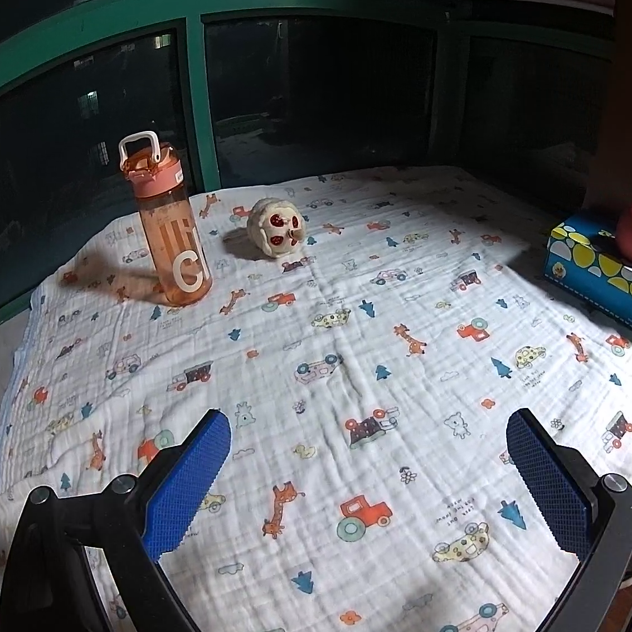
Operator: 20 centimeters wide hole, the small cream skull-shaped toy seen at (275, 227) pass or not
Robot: Yes
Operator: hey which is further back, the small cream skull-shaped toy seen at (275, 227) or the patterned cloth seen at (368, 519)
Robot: small cream skull-shaped toy
